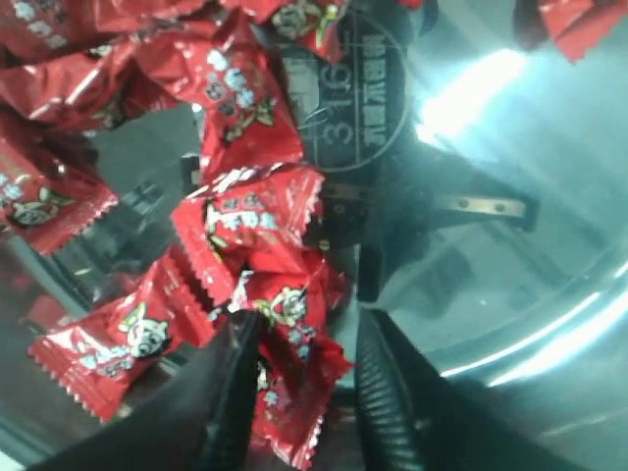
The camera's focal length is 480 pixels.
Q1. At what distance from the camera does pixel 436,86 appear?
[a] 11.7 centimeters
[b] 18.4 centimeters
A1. [a] 11.7 centimeters

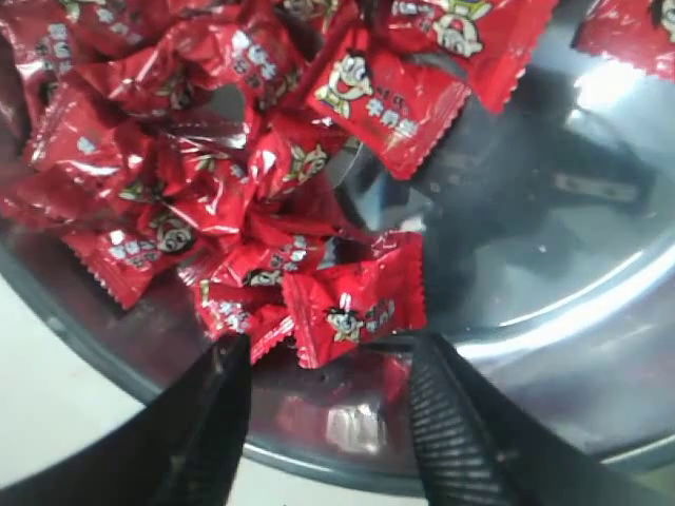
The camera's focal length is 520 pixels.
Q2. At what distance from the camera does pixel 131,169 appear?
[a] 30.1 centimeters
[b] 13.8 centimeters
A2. [b] 13.8 centimeters

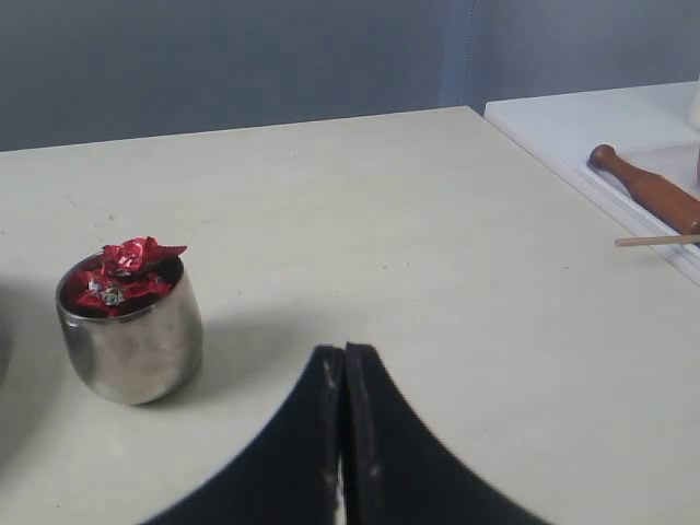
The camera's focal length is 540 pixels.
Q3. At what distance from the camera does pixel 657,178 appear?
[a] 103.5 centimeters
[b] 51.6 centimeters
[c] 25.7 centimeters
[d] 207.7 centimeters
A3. [b] 51.6 centimeters

